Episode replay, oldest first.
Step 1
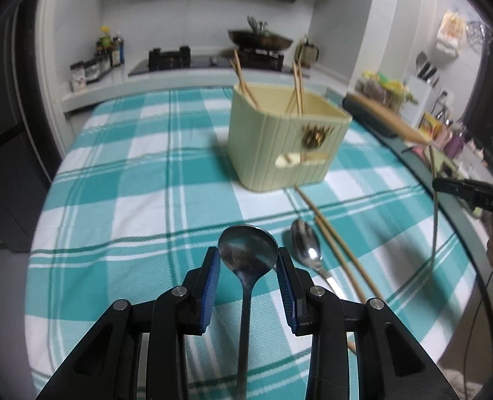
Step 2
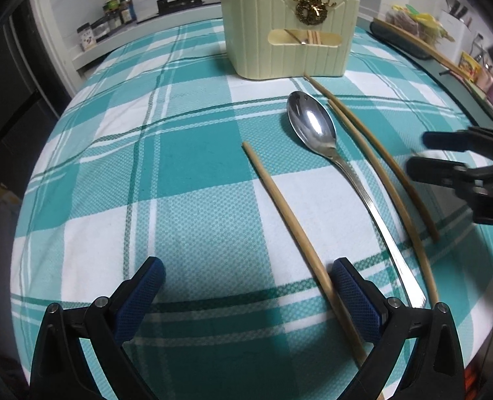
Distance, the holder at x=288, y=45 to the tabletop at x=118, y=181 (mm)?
Straight line: 224 millimeters.
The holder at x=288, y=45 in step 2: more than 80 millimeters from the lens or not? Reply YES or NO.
YES
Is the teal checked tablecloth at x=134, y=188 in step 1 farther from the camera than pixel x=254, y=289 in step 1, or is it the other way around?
The farther one is the teal checked tablecloth at x=134, y=188 in step 1.
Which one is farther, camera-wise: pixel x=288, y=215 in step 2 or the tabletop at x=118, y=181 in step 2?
That's the tabletop at x=118, y=181 in step 2.
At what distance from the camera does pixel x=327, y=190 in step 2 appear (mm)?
135 millimeters, roughly.
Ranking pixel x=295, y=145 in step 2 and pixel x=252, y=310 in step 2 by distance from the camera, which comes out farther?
Pixel x=295, y=145 in step 2, by depth.
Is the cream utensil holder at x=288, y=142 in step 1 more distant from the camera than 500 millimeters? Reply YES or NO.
NO
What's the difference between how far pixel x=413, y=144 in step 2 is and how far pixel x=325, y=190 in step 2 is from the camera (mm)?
Around 23 millimeters, I think.
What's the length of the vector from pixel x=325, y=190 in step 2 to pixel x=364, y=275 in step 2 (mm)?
That's roughly 65 millimeters.
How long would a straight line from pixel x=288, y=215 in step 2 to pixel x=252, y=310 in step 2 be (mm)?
approx 63 millimeters
